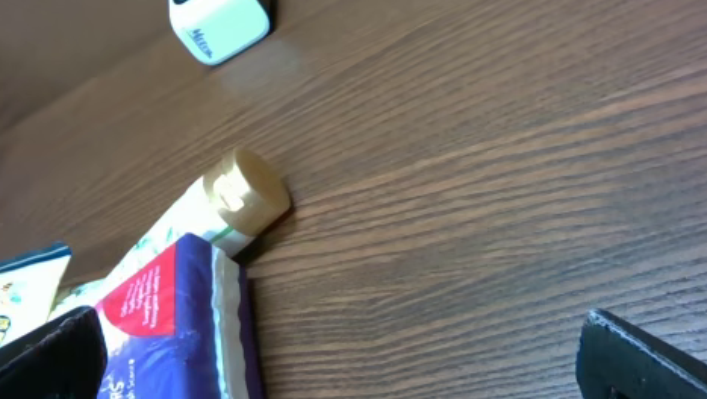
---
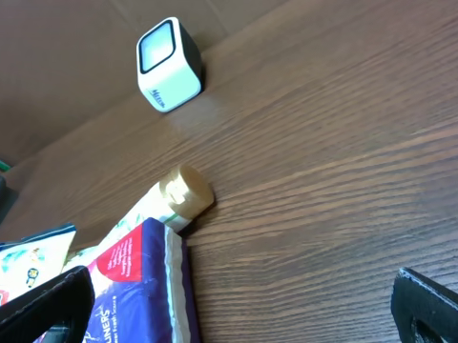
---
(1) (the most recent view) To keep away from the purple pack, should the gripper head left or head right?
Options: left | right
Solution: right
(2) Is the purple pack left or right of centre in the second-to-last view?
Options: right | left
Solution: left
